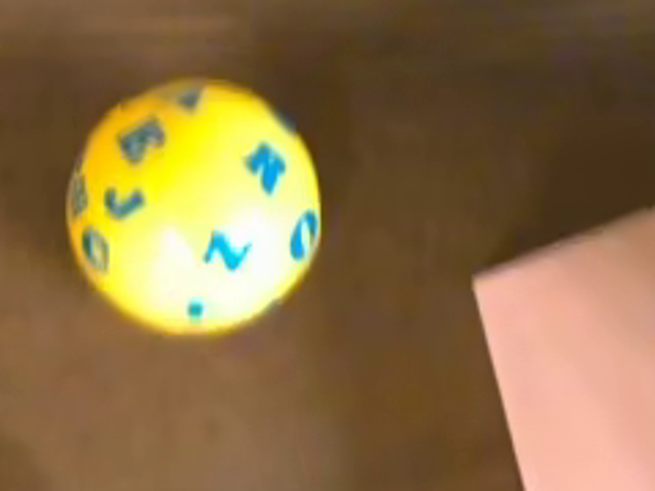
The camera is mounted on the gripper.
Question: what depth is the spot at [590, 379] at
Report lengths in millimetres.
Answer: 247 millimetres

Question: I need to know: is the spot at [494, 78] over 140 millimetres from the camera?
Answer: yes

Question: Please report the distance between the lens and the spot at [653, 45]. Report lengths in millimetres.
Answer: 337 millimetres

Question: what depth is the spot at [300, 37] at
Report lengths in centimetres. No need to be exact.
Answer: 30 centimetres

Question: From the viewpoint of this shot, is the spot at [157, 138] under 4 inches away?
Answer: no

